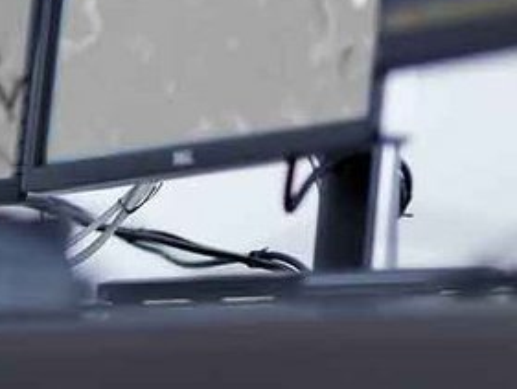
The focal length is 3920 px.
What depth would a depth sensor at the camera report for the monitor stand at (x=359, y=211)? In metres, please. ~2.49 m
